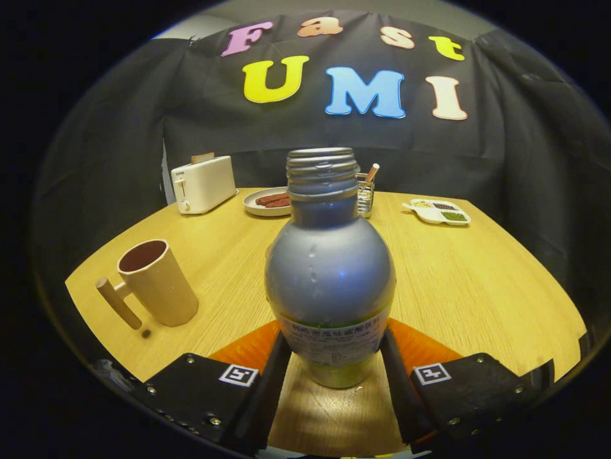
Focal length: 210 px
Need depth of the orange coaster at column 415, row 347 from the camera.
~8.6 cm.
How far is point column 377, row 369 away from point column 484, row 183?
~84.1 cm.
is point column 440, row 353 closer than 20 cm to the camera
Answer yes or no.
Yes.
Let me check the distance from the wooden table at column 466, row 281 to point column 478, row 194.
~62.4 cm.
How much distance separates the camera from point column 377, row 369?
~14.6 cm.
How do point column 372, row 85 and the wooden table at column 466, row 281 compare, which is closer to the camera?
The wooden table at column 466, row 281.
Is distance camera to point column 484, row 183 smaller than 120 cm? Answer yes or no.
Yes.
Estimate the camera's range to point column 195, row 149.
~86.4 cm.
